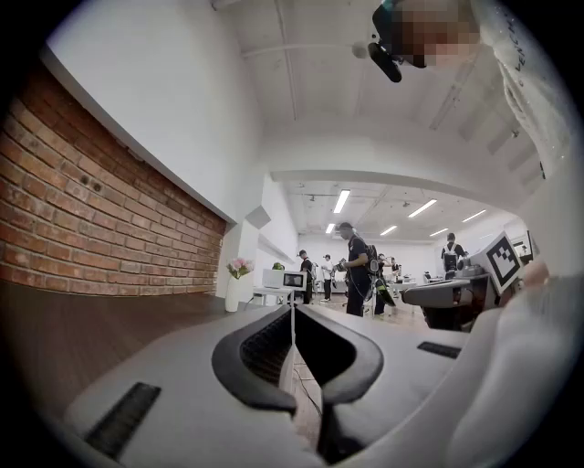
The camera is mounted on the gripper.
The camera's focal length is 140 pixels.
1. Tell me how far it is between the surface at (x=300, y=199) and the surface at (x=202, y=186).
A. 343.1 cm
B. 203.7 cm
A
2. Estimate the true distance between the surface at (x=228, y=292) and the surface at (x=214, y=265).
A. 618.1 cm
B. 62.8 cm
C. 288.4 cm
D. 134.6 cm
B
3. From where this photo was taken, how far away is the surface at (x=300, y=199)?
A. 1097.6 cm
B. 667.3 cm
C. 405.7 cm
D. 246.6 cm
C
